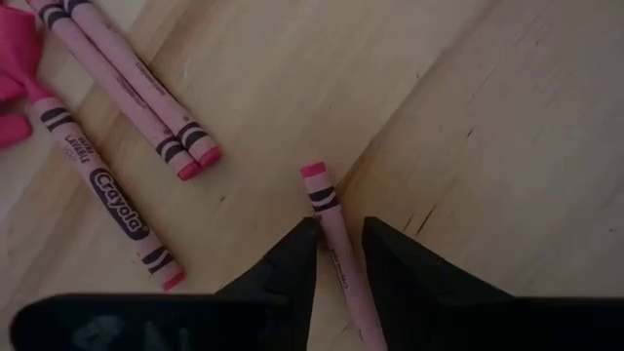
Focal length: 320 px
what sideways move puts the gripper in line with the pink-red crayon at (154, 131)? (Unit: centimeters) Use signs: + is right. -6.1
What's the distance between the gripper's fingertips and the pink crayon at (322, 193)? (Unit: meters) 0.020
